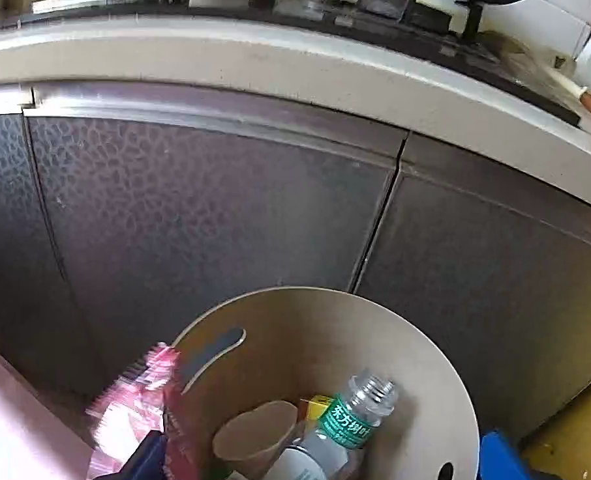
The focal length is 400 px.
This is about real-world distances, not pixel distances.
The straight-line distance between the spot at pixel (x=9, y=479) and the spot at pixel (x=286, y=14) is 38cm.
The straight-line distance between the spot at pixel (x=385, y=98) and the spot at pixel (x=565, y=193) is 17cm.
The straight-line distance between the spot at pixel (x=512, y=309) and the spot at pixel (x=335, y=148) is 25cm.
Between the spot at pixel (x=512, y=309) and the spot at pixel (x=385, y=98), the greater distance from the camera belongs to the spot at pixel (x=512, y=309).
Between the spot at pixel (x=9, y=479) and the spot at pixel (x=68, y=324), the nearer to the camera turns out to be the spot at pixel (x=9, y=479).
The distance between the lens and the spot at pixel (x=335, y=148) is 32cm.
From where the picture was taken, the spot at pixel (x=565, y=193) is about 28cm away.
